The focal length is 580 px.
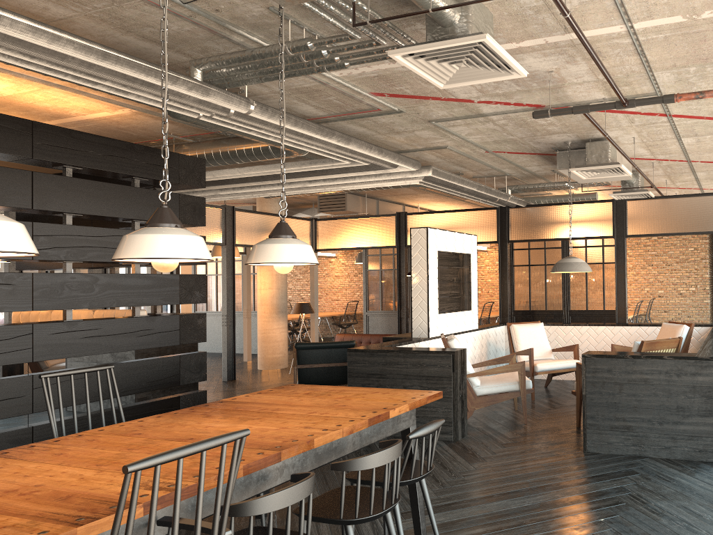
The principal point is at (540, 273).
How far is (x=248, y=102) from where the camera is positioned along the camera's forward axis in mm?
4149

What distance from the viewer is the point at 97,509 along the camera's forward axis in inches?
67.3

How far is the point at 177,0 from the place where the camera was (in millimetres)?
3330

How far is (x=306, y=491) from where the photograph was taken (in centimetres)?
211

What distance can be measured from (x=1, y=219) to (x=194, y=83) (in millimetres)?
2290

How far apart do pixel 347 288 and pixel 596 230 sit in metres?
9.71

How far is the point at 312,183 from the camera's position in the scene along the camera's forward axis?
7.17m

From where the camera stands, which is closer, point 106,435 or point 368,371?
point 106,435

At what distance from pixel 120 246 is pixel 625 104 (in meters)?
3.26

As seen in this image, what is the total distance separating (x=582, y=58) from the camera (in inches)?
170

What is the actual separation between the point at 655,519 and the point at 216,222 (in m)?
8.22

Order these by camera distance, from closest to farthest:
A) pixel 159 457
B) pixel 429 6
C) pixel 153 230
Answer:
pixel 159 457
pixel 153 230
pixel 429 6

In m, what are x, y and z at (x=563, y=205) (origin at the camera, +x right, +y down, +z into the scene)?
(0.38, -1.10, 9.37)

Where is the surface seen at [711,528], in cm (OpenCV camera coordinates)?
(99, 147, 334)

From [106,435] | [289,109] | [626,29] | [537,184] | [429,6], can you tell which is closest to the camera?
[106,435]

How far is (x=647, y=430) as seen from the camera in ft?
15.5

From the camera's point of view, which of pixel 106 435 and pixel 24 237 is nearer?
pixel 24 237

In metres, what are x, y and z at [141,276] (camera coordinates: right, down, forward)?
(-3.57, 0.03, 5.18)

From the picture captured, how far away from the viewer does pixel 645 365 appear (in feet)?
15.5

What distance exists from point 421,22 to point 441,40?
0.65m

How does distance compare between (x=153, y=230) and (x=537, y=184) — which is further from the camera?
(x=537, y=184)

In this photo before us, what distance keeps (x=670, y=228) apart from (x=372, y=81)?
17.6ft

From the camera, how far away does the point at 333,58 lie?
3708mm
